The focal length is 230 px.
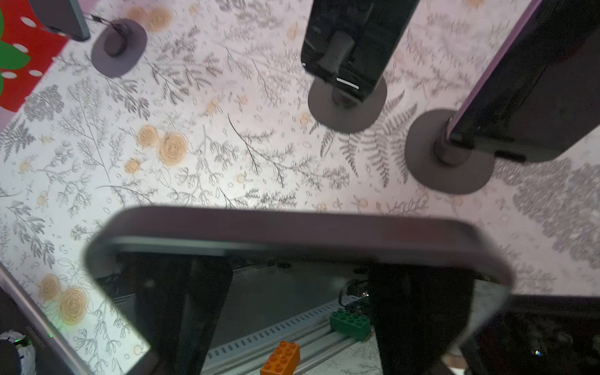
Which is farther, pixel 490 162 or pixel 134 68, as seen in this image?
pixel 134 68

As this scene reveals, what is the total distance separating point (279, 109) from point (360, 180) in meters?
0.120

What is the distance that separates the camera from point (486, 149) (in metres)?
0.176

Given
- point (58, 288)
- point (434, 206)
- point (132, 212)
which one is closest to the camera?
point (132, 212)

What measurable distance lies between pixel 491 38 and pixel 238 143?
11.59 inches

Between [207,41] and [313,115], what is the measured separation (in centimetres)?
17.3

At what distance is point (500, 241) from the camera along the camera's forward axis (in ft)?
0.716

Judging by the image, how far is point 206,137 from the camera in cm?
26.9

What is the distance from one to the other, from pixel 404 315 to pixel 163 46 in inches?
15.03

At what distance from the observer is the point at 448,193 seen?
0.229 metres

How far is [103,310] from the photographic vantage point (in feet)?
0.805

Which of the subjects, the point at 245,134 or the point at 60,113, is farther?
the point at 60,113

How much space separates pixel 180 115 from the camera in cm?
27.8

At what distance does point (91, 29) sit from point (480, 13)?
1.665ft

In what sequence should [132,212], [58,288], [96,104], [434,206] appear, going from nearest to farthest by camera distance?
1. [132,212]
2. [434,206]
3. [58,288]
4. [96,104]

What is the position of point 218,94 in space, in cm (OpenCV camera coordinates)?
(-10.1, -10.7, 27.7)

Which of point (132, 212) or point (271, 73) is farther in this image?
point (271, 73)

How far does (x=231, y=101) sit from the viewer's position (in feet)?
0.898

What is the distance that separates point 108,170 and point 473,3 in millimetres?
466

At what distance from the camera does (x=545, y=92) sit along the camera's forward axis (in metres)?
0.140

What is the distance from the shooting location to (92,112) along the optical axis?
0.294 metres

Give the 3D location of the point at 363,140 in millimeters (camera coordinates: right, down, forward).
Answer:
(67, -48, 248)

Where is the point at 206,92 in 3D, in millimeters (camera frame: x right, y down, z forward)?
(-117, -111, 280)
